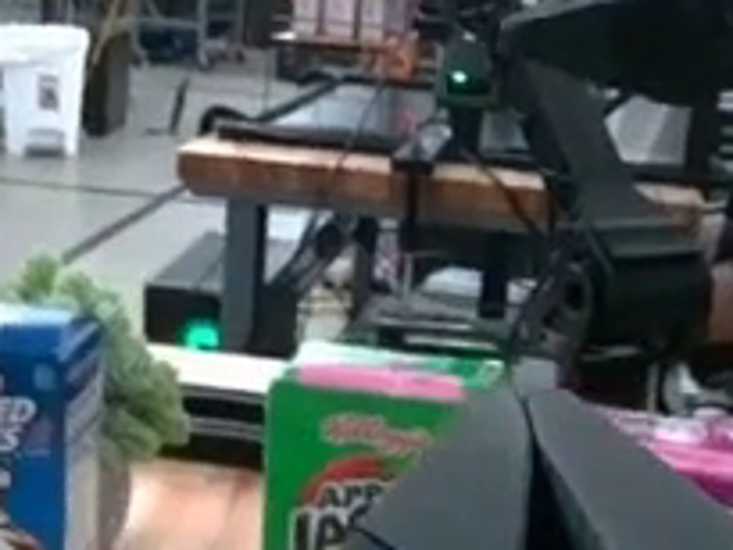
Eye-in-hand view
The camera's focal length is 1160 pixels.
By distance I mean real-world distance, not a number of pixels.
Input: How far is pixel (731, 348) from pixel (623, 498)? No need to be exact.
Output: Around 1.9 m, point to point.
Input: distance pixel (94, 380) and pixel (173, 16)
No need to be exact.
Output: About 5.2 m apart.
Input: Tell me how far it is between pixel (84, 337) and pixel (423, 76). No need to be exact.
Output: Around 1.8 m, point to point.
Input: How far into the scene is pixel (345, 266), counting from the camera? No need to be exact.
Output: That's 3.0 m.
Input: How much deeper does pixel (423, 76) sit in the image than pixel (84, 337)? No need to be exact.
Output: It's 1.7 m farther away.
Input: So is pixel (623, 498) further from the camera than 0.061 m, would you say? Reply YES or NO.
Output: YES
